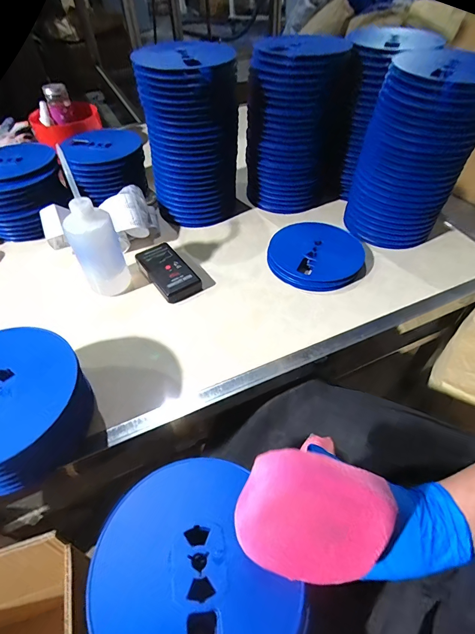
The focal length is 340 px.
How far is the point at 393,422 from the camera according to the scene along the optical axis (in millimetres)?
467

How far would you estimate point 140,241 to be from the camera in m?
0.72

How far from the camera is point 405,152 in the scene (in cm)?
59.2

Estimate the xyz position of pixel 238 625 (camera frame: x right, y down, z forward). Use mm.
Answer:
(0, 238, 262)

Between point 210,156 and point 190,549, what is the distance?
60.4cm

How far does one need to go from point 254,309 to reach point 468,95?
1.430ft

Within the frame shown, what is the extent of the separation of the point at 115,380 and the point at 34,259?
339 millimetres

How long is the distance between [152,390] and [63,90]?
2.911 ft

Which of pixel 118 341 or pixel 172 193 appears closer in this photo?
pixel 118 341

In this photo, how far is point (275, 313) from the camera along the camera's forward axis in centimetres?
56.8

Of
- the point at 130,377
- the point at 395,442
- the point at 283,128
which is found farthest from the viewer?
the point at 283,128

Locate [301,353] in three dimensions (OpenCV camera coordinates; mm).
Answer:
(96, 54, 509)

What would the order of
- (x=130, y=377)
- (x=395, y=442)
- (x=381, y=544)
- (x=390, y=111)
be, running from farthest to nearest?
(x=390, y=111), (x=130, y=377), (x=395, y=442), (x=381, y=544)

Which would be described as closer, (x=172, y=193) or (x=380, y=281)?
(x=380, y=281)

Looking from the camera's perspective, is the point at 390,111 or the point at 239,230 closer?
the point at 390,111

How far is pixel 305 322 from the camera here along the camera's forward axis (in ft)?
1.82

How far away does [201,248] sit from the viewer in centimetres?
67.9

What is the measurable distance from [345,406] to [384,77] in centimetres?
56.1

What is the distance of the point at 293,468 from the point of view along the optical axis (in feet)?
0.85

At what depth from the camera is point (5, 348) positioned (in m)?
0.40

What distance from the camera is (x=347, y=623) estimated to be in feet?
1.08

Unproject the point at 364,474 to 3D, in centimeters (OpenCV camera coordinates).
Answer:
(10.0, 12.5, 26.9)

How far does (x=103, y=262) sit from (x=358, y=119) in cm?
56.5
